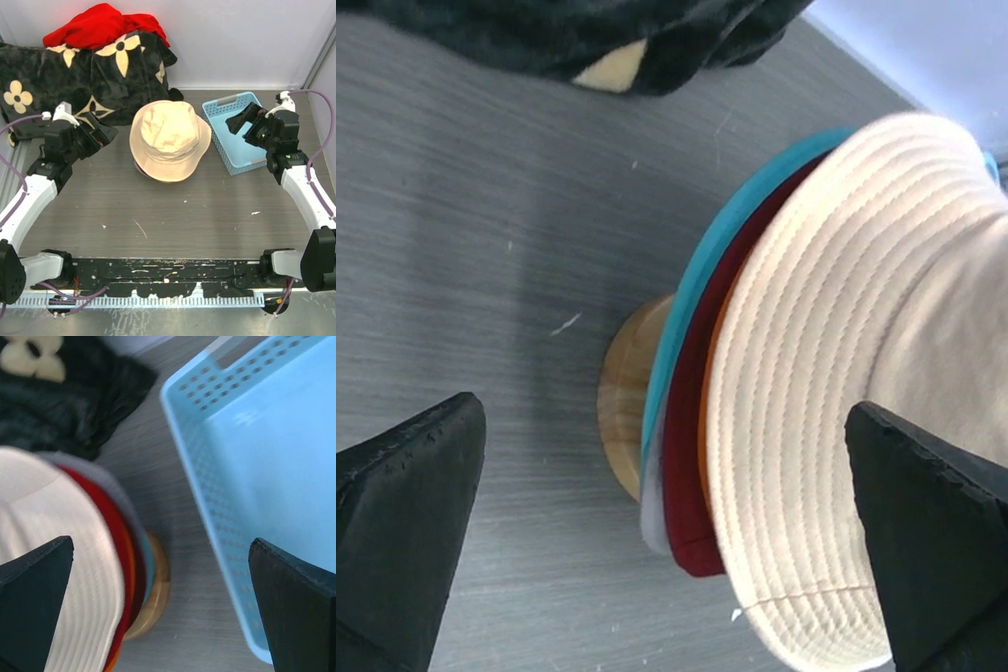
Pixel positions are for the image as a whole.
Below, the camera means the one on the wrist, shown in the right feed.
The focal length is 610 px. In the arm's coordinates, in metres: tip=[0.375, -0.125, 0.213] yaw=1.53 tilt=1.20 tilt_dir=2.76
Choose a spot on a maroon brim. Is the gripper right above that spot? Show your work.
Maroon brim: pixel (690, 477)
Going straight down, the gripper lands at: (403, 436)
Gap right in the picture ≈ 0.079 m
Gap up in the picture ≈ -0.017 m
Picture right, in the arm's axes = (cos(yaw), sin(yaw)) = (cos(1.53), sin(1.53)) = (0.041, 0.999)
Picture up, in the arm's axes = (-sin(yaw), cos(yaw)) = (-0.999, 0.041)
Move = gap right × picture right + gap up × picture up = 0.079 × (0.041, 0.999) + (-0.017) × (-0.999, 0.041) = (0.020, 0.078) m
Target = tip + move = (0.375, -0.125) + (0.020, 0.078) = (0.395, -0.047) m
Length of the move = √(0.020² + 0.078²) = 0.081 m
Lined up (within 0.02 m)? 0.081 ≥ 0.02, so no
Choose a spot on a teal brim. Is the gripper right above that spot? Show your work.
Teal brim: pixel (738, 209)
Going straight down, the gripper lands at: (403, 436)
Gap right in the picture ≈ 0.074 m
Gap up in the picture ≈ 0.089 m
Picture right, in the arm's axes = (cos(yaw), sin(yaw)) = (cos(1.53), sin(1.53)) = (0.041, 0.999)
Picture up, in the arm's axes = (-sin(yaw), cos(yaw)) = (-0.999, 0.041)
Move = gap right × picture right + gap up × picture up = 0.074 × (0.041, 0.999) + 0.089 × (-0.999, 0.041) = (-0.086, 0.078) m
Target = tip + move = (0.375, -0.125) + (-0.086, 0.078) = (0.289, -0.047) m
Length of the move = √((-0.086)² + 0.078²) = 0.116 m
Lined up (within 0.02 m)? 0.116 ≥ 0.02, so no
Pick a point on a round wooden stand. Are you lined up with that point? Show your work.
Round wooden stand: pixel (622, 406)
Going straight down, the gripper lands at: (403, 436)
Gap right in the picture ≈ 0.116 m
Gap up in the picture ≈ 0.022 m
Picture right, in the arm's axes = (cos(yaw), sin(yaw)) = (cos(1.53), sin(1.53)) = (0.041, 0.999)
Picture up, in the arm's axes = (-sin(yaw), cos(yaw)) = (-0.999, 0.041)
Move = gap right × picture right + gap up × picture up = 0.116 × (0.041, 0.999) + 0.022 × (-0.999, 0.041) = (-0.017, 0.117) m
Target = tip + move = (0.375, -0.125) + (-0.017, 0.117) = (0.358, -0.008) m
Length of the move = √((-0.017)² + 0.117²) = 0.118 m
Lined up (within 0.02 m)? 0.118 ≥ 0.02, so no
